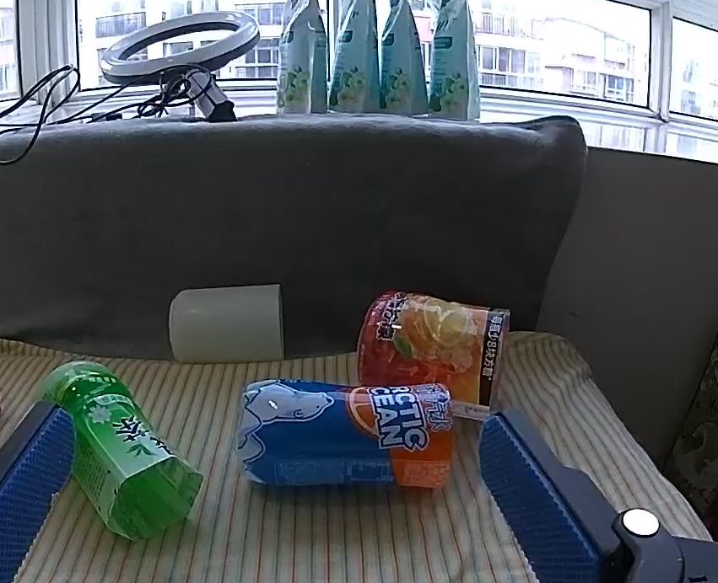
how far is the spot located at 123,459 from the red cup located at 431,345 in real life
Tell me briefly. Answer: About 0.198 m.
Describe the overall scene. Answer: Several drink containers and a plain pale cylinder lie on a striped cloth in front of a large grey cushion. Behind the cushion, a ring-shaped lamp with cables and four pale green pouches stand by a window, with buildings visible outside. Two blue gripper fingers reach in from the lower corners.
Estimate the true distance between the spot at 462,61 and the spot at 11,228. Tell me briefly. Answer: 0.532 m
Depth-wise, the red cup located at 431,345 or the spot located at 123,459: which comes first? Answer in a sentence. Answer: The nearer one is the spot located at 123,459.
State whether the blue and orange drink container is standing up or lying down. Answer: It is lying on its side.
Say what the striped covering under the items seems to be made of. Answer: Woven fabric
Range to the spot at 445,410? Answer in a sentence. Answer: Its depth is about 0.286 m.
